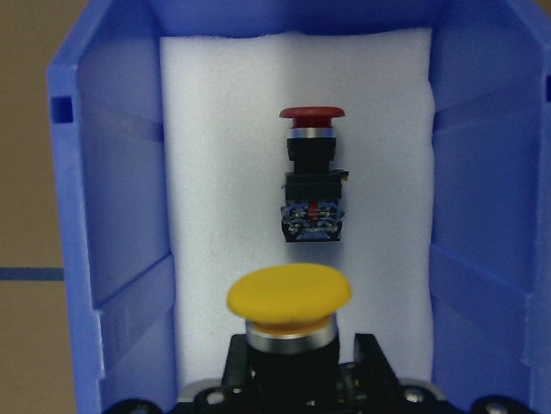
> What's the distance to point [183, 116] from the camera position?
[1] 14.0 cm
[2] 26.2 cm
[2] 26.2 cm
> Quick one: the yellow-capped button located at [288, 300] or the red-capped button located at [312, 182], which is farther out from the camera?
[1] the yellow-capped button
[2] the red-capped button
[2] the red-capped button
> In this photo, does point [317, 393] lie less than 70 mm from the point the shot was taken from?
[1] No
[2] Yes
[1] No
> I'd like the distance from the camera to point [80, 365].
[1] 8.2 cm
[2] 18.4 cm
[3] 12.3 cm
[2] 18.4 cm
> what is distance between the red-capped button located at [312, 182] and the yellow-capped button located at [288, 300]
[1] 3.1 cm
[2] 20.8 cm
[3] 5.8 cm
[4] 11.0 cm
[4] 11.0 cm
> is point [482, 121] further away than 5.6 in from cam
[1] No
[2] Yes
[2] Yes
